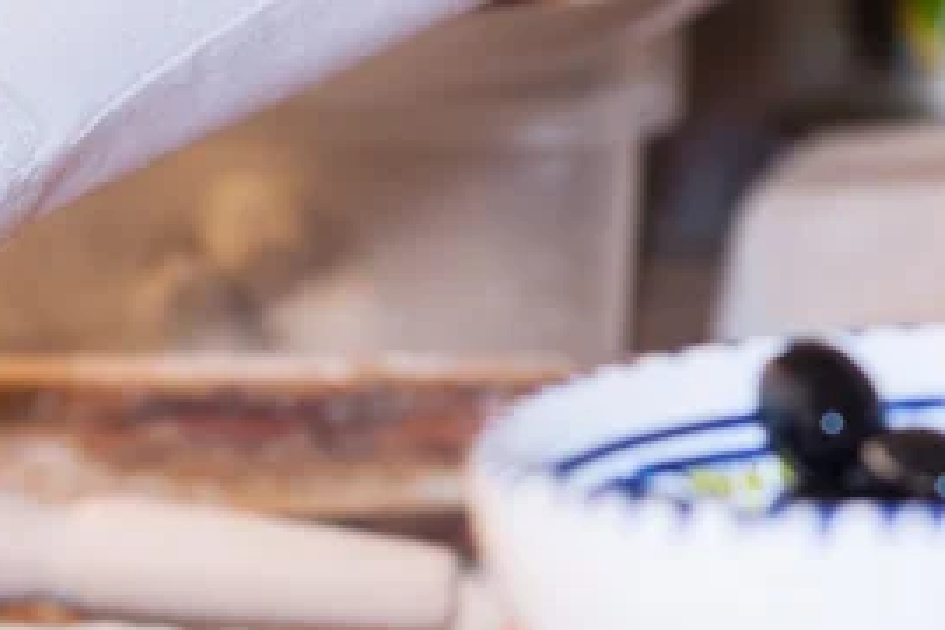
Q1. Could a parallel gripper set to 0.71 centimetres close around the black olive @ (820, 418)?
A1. Nope.

